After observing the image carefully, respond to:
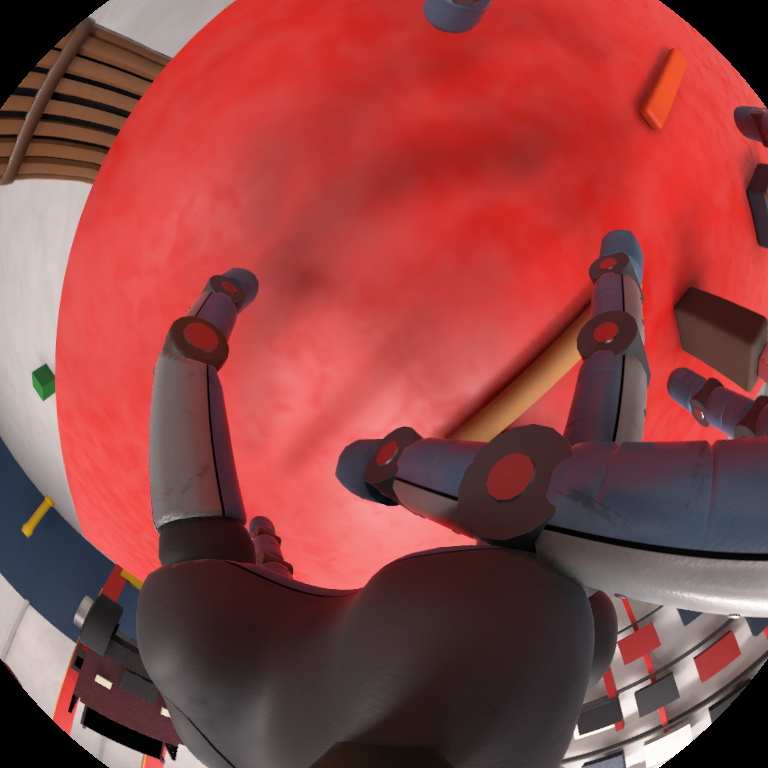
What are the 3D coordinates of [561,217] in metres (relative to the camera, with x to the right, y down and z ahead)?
(0.120, -0.113, 0.143)

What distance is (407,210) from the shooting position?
149 mm

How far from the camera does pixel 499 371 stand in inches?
7.73

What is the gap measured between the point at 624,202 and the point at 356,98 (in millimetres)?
205

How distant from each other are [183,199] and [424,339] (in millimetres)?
204

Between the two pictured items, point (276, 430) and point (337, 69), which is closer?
point (337, 69)

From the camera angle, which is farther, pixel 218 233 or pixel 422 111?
pixel 218 233

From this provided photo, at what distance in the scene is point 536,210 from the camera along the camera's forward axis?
0.143 m

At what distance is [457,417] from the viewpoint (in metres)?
0.215

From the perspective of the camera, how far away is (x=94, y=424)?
0.772ft

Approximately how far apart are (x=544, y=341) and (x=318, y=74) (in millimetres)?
247

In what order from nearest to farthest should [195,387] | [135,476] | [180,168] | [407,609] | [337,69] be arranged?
[407,609] → [195,387] → [337,69] → [180,168] → [135,476]

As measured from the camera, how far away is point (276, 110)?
0.371 ft

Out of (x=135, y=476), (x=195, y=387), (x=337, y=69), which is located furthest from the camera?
(x=135, y=476)

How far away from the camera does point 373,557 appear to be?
0.315 meters

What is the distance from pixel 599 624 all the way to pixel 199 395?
113mm

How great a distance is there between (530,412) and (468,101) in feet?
0.775

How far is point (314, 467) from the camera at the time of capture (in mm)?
241

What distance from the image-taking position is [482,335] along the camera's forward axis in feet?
0.605

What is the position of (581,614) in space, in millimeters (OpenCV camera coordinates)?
(25, 30, 21)

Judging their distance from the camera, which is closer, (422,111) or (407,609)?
(407,609)

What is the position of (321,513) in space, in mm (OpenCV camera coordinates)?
(-66, 136, 273)

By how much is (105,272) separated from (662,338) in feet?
1.711
